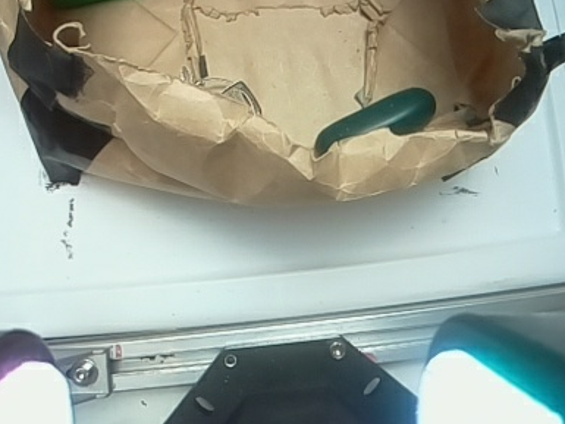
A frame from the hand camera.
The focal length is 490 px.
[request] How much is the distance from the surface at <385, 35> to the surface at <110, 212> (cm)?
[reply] ~20.3 centimeters
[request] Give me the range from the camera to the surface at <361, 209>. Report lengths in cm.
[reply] ~30.1 centimeters
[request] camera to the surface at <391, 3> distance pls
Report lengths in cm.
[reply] ~30.5 centimeters
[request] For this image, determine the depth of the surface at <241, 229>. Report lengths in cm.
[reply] ~29.4 centimeters
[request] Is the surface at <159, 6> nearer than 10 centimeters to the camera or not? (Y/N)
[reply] N
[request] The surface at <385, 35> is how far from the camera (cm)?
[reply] ~30.5 centimeters
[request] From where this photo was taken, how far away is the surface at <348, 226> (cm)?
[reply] ~30.0 centimeters
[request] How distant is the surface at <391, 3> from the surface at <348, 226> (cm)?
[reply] ~14.3 centimeters
